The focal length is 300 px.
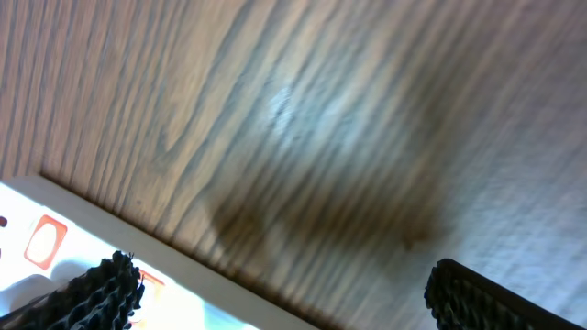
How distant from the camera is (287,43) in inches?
4.38

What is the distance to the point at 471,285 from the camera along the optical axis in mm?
77

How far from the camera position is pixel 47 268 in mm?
132

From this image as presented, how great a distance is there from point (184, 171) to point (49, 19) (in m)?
0.098

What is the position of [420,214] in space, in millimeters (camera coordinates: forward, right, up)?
(110, 48, -19)

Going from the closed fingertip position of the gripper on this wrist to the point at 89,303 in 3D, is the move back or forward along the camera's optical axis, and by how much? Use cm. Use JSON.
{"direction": "back", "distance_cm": 2.6}

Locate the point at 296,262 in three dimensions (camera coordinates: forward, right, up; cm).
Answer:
(12.7, 0.2, -4.2)

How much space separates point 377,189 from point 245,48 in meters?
0.075

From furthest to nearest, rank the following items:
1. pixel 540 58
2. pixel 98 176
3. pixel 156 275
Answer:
pixel 98 176
pixel 156 275
pixel 540 58

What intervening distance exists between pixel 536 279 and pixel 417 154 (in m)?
0.060

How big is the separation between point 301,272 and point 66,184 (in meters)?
0.132

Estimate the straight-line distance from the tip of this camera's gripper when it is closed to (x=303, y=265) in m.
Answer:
0.033

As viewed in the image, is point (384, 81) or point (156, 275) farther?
point (156, 275)

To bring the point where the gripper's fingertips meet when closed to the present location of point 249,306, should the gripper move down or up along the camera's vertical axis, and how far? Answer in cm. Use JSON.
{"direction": "down", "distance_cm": 2.6}

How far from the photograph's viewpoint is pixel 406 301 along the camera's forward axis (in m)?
0.117

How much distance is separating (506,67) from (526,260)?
0.218 feet

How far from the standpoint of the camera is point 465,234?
106 mm

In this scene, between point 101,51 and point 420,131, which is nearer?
point 420,131

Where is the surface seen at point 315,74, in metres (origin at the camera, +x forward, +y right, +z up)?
(0.111, 0.009, 0.033)

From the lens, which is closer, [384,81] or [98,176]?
[384,81]

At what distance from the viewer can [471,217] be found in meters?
0.105

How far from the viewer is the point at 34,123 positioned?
0.155 metres

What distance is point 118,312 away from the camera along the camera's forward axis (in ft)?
0.268

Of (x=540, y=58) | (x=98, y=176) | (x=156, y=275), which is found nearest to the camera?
(x=540, y=58)

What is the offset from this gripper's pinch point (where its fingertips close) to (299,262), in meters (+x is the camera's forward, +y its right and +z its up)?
(0.032, 0.004, -0.007)

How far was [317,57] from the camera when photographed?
10.9 cm

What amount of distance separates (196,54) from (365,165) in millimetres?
82
